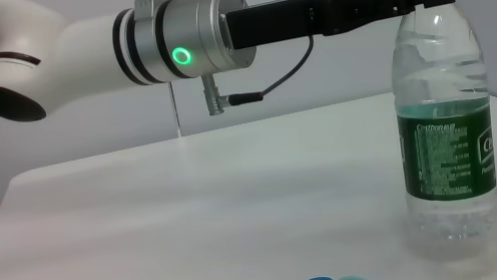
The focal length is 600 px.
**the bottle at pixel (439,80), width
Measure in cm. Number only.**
6

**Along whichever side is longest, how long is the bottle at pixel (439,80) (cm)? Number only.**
16

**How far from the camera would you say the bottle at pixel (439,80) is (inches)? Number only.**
15

